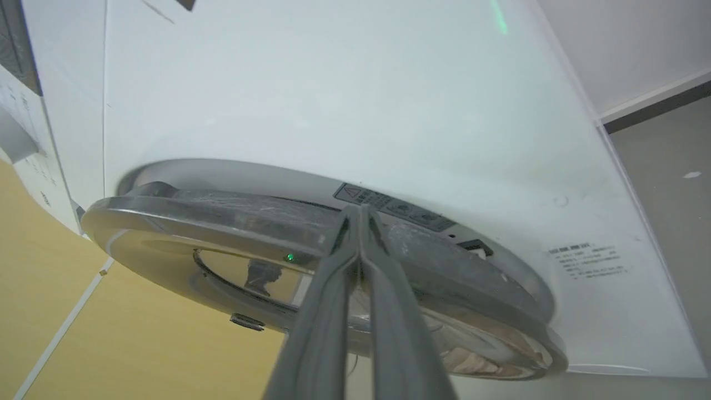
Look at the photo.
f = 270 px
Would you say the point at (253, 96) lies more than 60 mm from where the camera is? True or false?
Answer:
true
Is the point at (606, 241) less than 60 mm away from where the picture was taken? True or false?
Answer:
false
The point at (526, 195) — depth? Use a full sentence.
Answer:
The camera depth at the point at (526, 195) is 122 mm.
